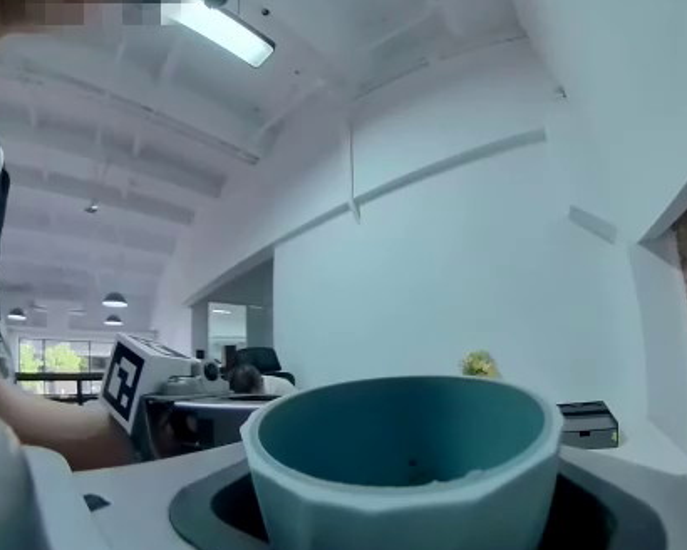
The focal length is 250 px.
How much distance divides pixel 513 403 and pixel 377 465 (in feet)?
0.22

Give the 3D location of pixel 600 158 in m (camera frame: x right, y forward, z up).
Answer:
(0.996, 0.661, 0.532)

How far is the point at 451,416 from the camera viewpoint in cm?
8.8

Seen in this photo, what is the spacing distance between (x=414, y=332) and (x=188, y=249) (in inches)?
193.39

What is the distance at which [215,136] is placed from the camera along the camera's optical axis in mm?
2467

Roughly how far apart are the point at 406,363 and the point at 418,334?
0.18 meters

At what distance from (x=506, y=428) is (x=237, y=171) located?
161.33 inches

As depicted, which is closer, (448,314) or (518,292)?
(518,292)

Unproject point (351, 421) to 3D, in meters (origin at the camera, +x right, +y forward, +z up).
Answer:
(0.001, 0.098, -0.062)

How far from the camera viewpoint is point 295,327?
2.05 m

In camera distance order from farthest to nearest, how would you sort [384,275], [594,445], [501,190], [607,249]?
[384,275] → [501,190] → [607,249] → [594,445]

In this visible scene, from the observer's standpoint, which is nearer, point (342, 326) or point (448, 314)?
point (448, 314)

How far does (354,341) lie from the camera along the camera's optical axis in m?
1.60

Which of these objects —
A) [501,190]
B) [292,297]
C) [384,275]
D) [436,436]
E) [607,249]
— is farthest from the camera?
[292,297]

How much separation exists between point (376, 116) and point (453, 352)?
174.3 cm

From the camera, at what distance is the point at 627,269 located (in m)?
0.57

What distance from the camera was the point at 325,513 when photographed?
0.04 meters

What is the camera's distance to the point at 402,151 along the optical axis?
5.015 feet

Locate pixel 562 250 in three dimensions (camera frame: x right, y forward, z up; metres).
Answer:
(0.943, 0.850, 0.139)

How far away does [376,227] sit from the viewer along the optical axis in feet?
5.37

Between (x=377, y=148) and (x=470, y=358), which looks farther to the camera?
(x=377, y=148)

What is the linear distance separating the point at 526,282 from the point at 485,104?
106.5 centimetres

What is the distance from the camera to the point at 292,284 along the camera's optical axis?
217.6cm
